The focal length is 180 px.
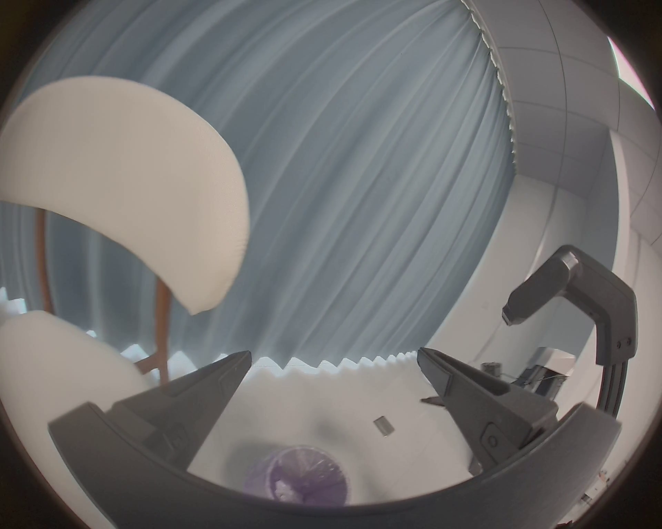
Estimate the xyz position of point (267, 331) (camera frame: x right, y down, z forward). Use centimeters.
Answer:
(-23.4, 24.0, 61.3)

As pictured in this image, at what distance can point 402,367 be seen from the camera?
1.505 metres

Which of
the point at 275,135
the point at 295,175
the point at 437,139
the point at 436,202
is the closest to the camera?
the point at 275,135

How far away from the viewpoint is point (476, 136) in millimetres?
780

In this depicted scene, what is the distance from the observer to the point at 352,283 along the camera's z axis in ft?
2.773

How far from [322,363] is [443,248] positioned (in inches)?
42.62

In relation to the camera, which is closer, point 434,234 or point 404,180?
point 404,180

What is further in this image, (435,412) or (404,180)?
(435,412)

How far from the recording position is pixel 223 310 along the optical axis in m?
0.505

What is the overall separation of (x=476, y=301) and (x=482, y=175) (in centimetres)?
139.0

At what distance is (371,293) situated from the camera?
0.892m

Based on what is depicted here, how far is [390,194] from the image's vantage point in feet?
2.165

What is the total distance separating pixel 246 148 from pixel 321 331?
0.841 metres

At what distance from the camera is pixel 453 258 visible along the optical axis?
120.4cm

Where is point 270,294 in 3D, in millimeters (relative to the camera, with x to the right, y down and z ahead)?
(-207, 99, 591)

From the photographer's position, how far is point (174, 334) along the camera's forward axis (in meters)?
0.459

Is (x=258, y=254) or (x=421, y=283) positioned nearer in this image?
(x=258, y=254)

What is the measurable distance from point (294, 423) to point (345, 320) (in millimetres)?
536

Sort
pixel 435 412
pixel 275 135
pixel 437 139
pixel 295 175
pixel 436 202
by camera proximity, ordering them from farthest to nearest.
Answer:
pixel 435 412, pixel 436 202, pixel 437 139, pixel 295 175, pixel 275 135

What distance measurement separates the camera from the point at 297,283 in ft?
1.993

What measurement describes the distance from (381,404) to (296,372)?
598 mm

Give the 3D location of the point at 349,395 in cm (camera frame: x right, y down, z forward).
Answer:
(10.7, 77.4, 91.9)

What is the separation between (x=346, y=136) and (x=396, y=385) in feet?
5.266
